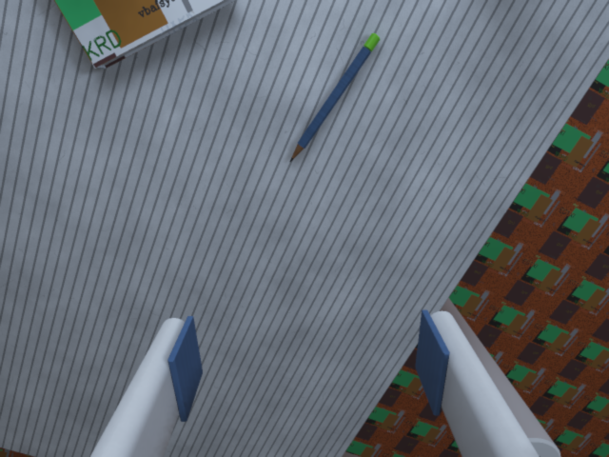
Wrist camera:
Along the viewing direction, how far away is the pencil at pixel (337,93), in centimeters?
31.0 centimeters
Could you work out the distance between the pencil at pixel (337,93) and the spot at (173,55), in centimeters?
13.7 centimeters
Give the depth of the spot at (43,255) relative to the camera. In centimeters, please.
36.4 centimeters
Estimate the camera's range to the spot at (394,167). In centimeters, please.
34.1 centimeters
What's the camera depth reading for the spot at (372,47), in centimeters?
29.8 centimeters
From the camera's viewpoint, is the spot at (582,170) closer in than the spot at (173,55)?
no
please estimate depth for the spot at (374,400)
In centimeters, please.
44.0 centimeters
